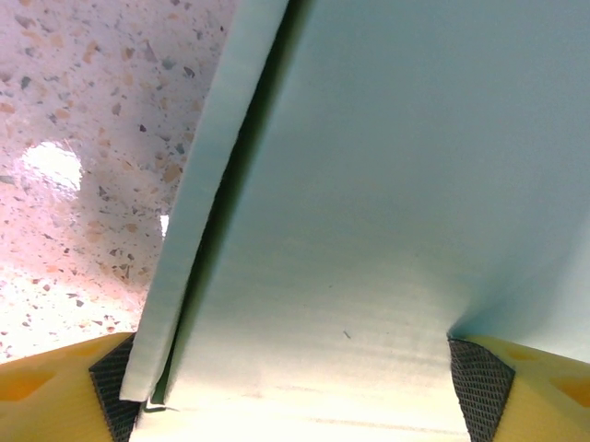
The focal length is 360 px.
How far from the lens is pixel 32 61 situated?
7.8 cm

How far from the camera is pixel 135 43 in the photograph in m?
0.08

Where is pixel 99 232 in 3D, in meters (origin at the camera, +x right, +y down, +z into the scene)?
(-0.054, 0.003, 0.099)

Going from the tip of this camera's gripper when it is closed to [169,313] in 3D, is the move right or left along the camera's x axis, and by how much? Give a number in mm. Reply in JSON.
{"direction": "left", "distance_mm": 25}

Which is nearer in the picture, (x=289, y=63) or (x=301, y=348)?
(x=289, y=63)

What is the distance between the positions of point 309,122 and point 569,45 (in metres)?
0.05

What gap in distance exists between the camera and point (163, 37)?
0.08m

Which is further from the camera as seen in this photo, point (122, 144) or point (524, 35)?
point (122, 144)

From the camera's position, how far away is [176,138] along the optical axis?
0.299 feet

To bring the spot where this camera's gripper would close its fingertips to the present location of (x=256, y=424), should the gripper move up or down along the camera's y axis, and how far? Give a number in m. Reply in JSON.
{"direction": "down", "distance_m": 0.020}

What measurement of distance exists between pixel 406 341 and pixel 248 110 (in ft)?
0.22

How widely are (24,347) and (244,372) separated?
3.08 inches

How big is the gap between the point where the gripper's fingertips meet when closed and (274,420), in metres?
0.02

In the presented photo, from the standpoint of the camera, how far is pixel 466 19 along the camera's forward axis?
0.06 metres

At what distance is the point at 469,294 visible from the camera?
0.09m

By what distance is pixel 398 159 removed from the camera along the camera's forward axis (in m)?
0.07

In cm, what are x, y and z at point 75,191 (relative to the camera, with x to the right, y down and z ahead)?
(-5.7, -0.7, 9.2)

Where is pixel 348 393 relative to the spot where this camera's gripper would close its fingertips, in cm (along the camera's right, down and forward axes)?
(1.3, 1.2, 0.2)

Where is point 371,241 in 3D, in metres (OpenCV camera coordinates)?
(0.016, 0.005, 0.077)

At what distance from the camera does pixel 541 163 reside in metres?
0.07

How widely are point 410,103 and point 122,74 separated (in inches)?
2.55

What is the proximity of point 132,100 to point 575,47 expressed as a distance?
9.3 centimetres

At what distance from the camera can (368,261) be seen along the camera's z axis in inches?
3.10

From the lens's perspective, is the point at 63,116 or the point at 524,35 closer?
the point at 524,35
